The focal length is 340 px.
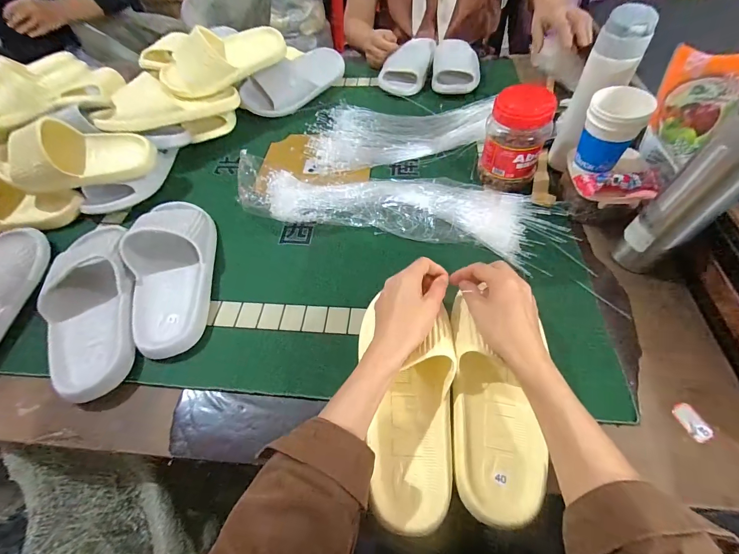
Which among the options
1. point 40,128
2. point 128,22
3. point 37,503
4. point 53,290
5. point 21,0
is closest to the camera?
point 37,503

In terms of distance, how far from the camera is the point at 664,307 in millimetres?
441

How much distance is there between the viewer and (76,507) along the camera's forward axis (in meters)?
0.422

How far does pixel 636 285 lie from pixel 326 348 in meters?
0.427

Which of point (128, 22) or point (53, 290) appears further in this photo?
point (128, 22)

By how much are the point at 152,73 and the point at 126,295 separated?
0.492 meters

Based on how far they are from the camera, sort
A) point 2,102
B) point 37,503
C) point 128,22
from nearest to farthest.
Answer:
point 37,503, point 2,102, point 128,22

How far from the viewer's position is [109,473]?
452 millimetres

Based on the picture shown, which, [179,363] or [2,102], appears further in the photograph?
[2,102]

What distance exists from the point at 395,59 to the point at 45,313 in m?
0.841

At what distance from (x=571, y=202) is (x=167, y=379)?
635mm

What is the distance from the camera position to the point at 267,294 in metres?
0.519

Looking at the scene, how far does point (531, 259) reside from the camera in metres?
0.484

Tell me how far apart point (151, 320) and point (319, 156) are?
398 millimetres

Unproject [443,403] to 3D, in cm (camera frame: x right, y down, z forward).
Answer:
(7.8, 13.4, 35.8)

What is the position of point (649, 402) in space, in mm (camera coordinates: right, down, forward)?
(310, 138, 374)

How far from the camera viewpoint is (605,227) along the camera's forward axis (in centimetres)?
51.1

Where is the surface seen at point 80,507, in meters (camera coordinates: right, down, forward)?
(-0.361, 0.288, 0.424)

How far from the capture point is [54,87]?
2.836 feet

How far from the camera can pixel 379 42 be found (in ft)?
2.756

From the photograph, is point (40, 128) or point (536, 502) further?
point (40, 128)

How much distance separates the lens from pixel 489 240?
49.9 cm

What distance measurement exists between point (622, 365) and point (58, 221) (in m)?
0.888
